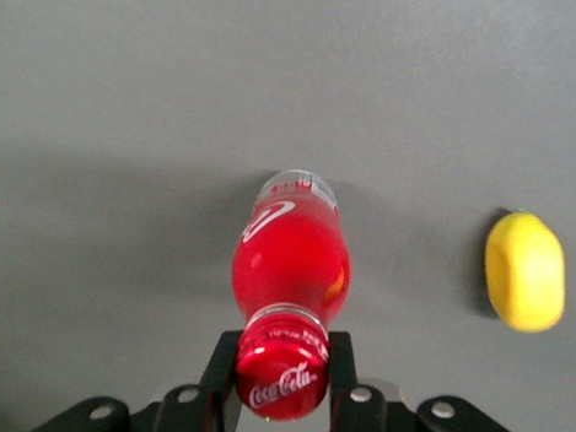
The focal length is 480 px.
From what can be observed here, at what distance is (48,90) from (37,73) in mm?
13

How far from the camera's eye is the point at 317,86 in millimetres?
326

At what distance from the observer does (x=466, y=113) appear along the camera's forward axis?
1.070 ft

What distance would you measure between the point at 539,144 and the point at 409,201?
102 mm

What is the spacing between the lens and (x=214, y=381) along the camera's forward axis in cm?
12.3

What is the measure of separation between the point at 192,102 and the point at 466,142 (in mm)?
197

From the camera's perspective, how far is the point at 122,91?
0.334 meters

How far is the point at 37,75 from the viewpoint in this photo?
13.15 inches

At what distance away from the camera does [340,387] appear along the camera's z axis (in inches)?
4.55

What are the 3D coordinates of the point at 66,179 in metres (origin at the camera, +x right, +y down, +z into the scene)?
(-0.163, -0.027, 0.354)

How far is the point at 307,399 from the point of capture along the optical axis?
13.0cm

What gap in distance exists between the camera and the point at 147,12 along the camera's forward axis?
12.54 inches

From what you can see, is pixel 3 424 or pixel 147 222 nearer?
pixel 147 222

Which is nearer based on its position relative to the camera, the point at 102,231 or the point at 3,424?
the point at 102,231

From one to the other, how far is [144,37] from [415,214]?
230 millimetres

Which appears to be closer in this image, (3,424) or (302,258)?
(302,258)

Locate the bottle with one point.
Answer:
(289, 262)

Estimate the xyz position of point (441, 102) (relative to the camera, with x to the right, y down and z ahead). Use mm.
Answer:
(108, -80, 325)
